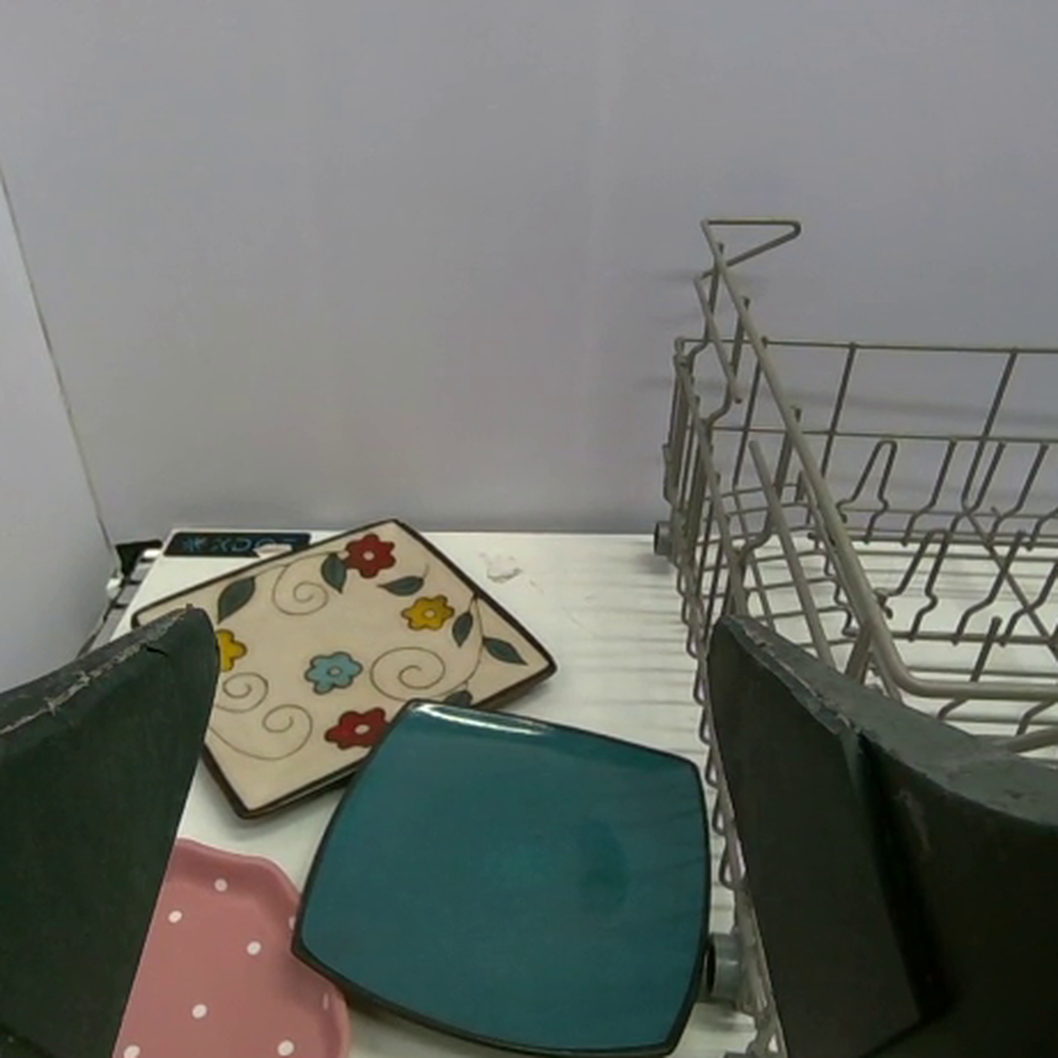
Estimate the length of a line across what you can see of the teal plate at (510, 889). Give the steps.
Real span ~ 18.6 cm
Edges: (326, 835), (704, 930)
Apparent span = sqrt((704 - 326)**2 + (930 - 835)**2) = 390 px
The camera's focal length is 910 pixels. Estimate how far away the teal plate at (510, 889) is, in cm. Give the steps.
Distance = focal length * real span / apparent span = 910 * 18.6 / 390 = 43.4 cm
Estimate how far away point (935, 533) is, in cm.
64.7
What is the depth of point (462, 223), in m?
0.586
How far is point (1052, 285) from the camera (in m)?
0.593
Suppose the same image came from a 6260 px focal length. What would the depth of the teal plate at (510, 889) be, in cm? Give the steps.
Distance = focal length * real span / apparent span = 6260 * 18.6 / 390 = 298.6 cm
